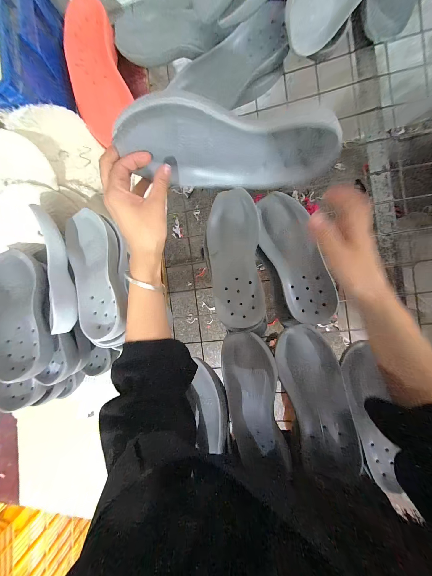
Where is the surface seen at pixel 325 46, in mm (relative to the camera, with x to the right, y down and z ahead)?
(224, -493, 420)

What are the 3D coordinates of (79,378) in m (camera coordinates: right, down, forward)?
(-0.333, 0.222, 0.502)

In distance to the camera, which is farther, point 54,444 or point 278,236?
point 54,444

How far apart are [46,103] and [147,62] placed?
256mm

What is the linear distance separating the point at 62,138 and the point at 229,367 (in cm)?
61.0

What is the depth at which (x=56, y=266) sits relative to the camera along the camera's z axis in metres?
0.382

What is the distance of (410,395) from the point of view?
0.245 metres

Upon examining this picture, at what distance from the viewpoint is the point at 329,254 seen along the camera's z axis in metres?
0.238

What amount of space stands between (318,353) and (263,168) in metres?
0.341

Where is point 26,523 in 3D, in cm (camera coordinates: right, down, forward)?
(-65.0, 80.6, 70.4)

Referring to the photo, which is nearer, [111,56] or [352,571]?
[352,571]

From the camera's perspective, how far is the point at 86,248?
0.420 m

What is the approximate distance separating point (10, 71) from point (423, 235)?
87.9 cm

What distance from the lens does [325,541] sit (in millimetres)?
295

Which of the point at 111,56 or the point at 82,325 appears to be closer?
the point at 82,325

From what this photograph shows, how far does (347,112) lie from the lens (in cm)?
44.9

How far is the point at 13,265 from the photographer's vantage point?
0.452 meters

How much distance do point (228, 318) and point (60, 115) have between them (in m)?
0.552

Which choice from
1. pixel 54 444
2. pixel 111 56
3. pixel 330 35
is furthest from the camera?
pixel 54 444

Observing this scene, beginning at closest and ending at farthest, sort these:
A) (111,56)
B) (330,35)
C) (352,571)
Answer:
(352,571) < (330,35) < (111,56)

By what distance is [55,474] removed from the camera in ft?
2.162

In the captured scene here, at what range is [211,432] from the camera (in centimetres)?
42.1

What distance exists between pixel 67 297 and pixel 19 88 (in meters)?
0.390
